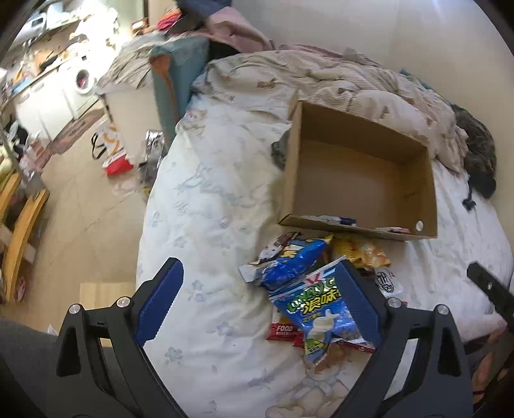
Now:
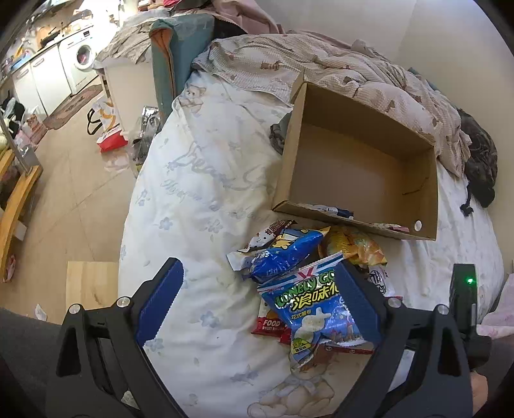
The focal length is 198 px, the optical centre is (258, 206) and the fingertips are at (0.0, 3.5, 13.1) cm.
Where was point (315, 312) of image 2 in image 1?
[324, 314]
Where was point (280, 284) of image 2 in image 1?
[290, 291]
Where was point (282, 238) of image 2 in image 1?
[289, 249]
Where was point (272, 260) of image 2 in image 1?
[281, 269]
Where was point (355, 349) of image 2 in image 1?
[365, 346]
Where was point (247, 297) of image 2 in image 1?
[260, 306]
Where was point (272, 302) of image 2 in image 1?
[284, 308]
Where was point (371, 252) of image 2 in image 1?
[374, 255]
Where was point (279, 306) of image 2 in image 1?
[291, 311]
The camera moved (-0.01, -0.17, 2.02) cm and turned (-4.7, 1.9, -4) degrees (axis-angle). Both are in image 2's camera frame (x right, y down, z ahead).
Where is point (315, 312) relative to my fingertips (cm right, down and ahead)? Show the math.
Match in image 1: (324, 314)
Lens distortion: too large to triangulate
Depth ≈ 16.8 cm
Right of the camera ≈ 5.6 cm
Down from the camera ≈ 10.4 cm
Offset = (right, down, depth) − fingertips = (5.6, 10.4, 16.8) − (0.0, 3.5, 13.1) = (5.6, 6.9, 3.7) cm
If I closed now, would that point be between the fingertips? no
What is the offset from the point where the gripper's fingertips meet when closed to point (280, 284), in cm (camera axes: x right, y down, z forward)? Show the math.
Match in image 1: (290, 291)
Lens distortion: too large to triangulate
Depth ≈ 20.4 cm
Right of the camera ≈ 2.4 cm
Down from the camera ≈ 8.6 cm
Offset = (right, down, depth) − fingertips = (2.4, 8.6, 20.4) − (0.0, 3.5, 13.1) = (2.4, 5.1, 7.3) cm
If I closed now, would that point be between the fingertips? no
